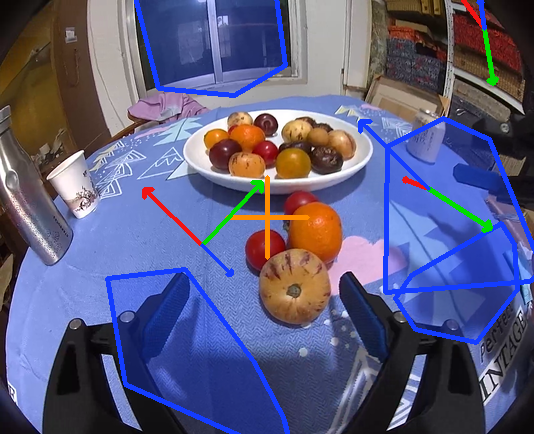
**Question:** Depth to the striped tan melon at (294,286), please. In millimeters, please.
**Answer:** 111 mm

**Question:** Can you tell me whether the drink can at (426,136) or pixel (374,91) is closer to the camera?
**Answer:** the drink can at (426,136)

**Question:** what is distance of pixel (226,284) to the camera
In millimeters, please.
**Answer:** 149 mm

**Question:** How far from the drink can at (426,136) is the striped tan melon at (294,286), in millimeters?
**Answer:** 344 mm

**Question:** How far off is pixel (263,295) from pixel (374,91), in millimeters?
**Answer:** 1630 mm

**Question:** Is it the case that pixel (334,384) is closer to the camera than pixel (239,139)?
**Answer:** yep

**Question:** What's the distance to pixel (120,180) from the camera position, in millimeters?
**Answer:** 278 mm

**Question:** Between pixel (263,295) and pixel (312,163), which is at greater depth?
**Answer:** pixel (312,163)

